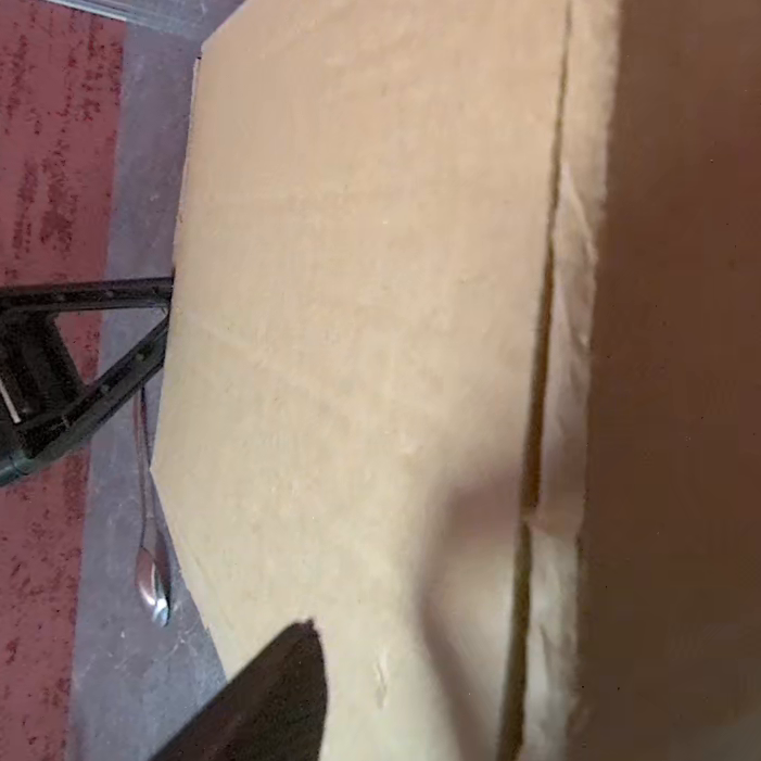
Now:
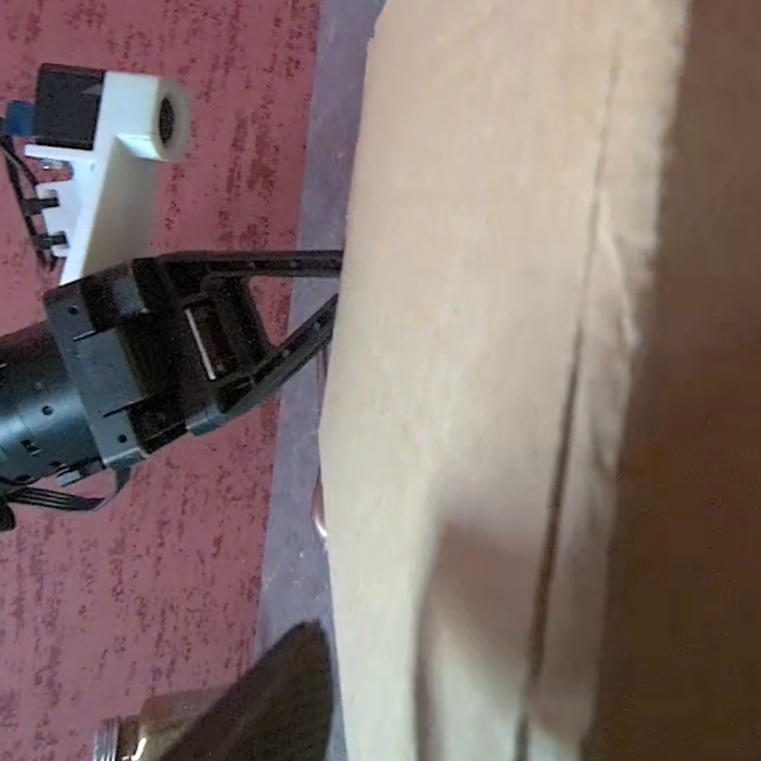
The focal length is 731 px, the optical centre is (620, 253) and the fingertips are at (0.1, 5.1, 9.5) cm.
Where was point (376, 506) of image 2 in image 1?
[284, 491]
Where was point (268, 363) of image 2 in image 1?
[83, 400]
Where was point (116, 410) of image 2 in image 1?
out of view
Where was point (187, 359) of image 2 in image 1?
out of view
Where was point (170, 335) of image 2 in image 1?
out of view
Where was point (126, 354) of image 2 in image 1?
out of view
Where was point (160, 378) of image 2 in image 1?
out of view
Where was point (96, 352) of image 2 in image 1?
out of view
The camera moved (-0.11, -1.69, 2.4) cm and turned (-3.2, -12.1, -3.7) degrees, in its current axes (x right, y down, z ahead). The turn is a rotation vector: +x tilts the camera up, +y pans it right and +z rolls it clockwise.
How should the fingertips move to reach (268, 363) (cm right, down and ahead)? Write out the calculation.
In image 1: (83, 400)
Lens distortion: small
Without the rotation = (83, 400) rotated by (3.2, 12.1, 3.7) degrees = (289, 317)
Shift in y = 317 - 363 = -46 px
Pixels from centre = 317 - 253 = 64 px
Depth = (focal length * move down - pixels from centre * move ahead) / shift = (731 * (-1.69) - 64 * 2.4) / (-46) = (-1235.39 - 153.6) / (-46) = -1388.99 / (-46) = 30.2 cm
Right of the camera: about -14.6 cm
Down from the camera: about 4.2 cm
From the fingertips = (right, down, depth) - fingertips = (-14.6, 4.2, 30.2) - (0.1, 5.1, 9.5) = (-14.7, -0.9, 20.7) cm
Between the fingers? no
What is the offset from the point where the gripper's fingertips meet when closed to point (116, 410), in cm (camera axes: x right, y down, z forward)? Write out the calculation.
In image 1: out of view, so can't triangulate
Depth by eye: about 26.1 cm
Right of the camera: about -18.1 cm
Down from the camera: about 5.3 cm
From the fingertips = (right, down, depth) - fingertips = (-18.1, 5.3, 26.1) - (0.1, 5.1, 9.5) = (-18.2, 0.2, 16.6) cm
Between the fingers? no
